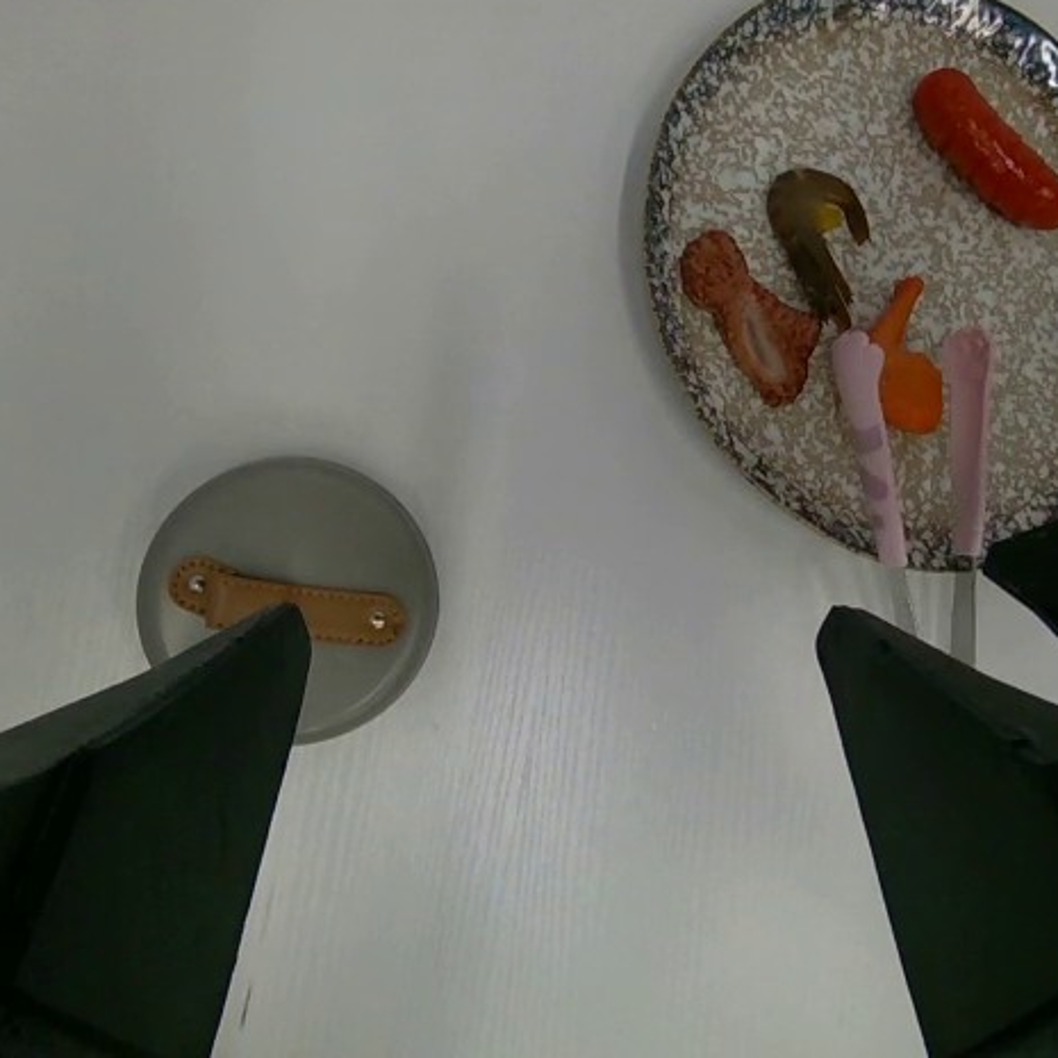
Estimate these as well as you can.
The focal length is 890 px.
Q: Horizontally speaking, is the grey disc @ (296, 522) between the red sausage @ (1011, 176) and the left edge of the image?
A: yes
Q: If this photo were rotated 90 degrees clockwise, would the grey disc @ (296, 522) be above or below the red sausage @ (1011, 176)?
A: above
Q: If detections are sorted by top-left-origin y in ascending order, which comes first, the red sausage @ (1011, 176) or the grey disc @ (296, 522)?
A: the red sausage
